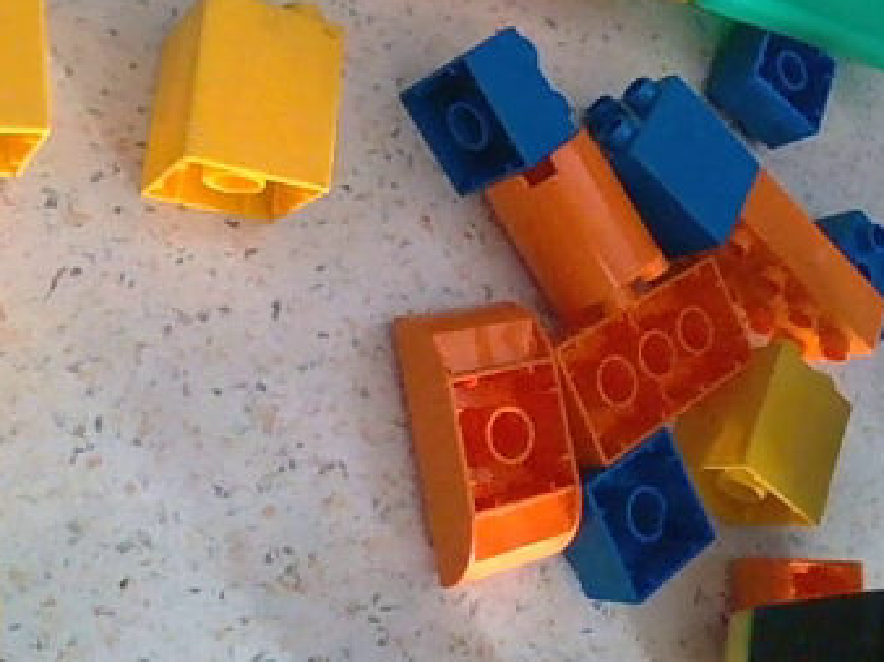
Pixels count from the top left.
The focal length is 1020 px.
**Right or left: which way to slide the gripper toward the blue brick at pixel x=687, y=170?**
Hmm, right.

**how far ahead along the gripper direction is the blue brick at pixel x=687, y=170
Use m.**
That'd be 0.179 m.

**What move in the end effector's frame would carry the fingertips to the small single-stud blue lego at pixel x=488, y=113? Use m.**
Move the gripper 0.001 m to the left, 0.022 m down and 0.166 m forward.

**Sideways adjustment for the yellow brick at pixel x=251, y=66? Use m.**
Roughly 0.049 m to the left.

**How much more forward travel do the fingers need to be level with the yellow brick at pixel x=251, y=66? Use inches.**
Approx. 5.1 in.

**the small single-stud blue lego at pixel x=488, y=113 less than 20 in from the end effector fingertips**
Yes.

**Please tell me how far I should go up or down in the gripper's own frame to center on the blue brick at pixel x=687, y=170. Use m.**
The up/down offset of the blue brick at pixel x=687, y=170 from the tool axis, in the tool frame, is 0.043 m down.

